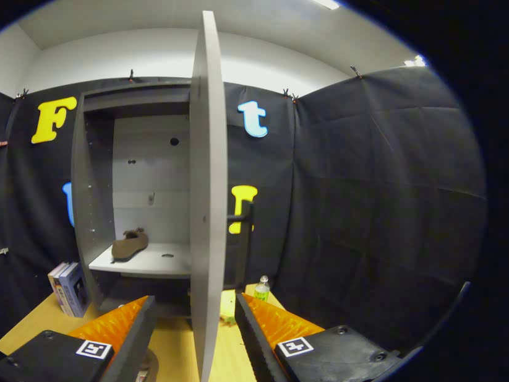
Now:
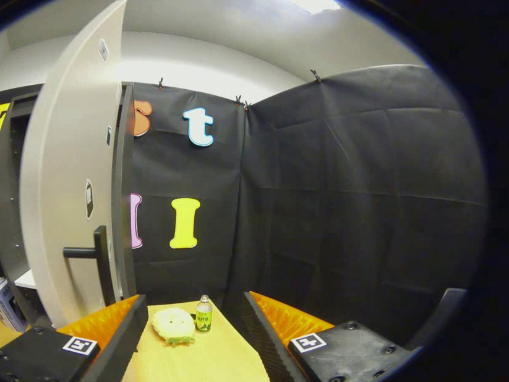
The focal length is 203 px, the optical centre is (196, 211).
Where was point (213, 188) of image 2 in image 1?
[269, 177]
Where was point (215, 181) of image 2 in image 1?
[271, 170]
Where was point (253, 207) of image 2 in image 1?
[306, 196]
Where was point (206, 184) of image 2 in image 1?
[262, 172]
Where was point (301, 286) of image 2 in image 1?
[348, 272]
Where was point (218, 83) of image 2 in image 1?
[265, 76]
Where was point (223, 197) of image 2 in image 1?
[278, 185]
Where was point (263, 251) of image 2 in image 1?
[314, 237]
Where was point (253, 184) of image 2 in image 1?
[306, 174]
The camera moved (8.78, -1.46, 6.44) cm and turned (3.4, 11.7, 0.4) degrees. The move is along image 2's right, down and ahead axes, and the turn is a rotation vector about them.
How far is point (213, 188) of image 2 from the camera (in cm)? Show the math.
Match in image 1: (269, 177)
Lens distortion: too large to triangulate
Depth ≈ 103.3 cm
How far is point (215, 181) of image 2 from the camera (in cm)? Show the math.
Match in image 1: (271, 170)
Lens distortion: too large to triangulate
Depth ≈ 103.3 cm
